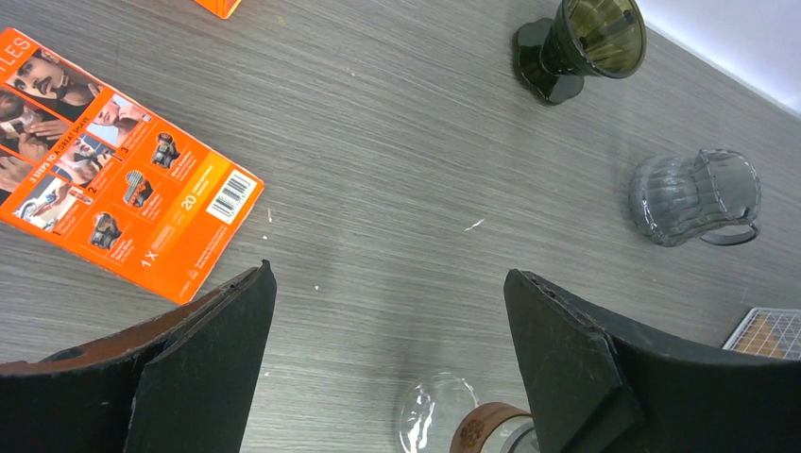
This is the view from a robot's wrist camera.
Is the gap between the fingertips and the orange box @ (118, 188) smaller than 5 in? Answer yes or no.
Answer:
No.
